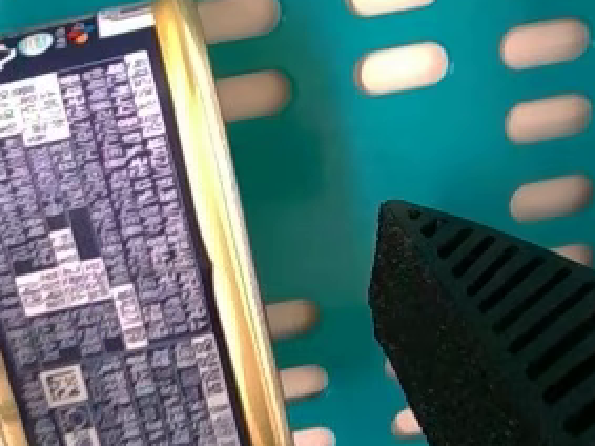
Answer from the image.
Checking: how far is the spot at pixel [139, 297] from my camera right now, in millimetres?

The spot at pixel [139, 297] sits about 133 millimetres away.

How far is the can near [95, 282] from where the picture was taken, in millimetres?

131 millimetres from the camera.

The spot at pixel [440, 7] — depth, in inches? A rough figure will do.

Around 7 inches.

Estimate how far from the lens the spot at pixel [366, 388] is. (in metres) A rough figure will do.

Its depth is about 0.21 metres.

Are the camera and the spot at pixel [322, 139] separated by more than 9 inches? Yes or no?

No.

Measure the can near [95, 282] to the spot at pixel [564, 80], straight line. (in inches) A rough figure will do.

roughly 5 inches

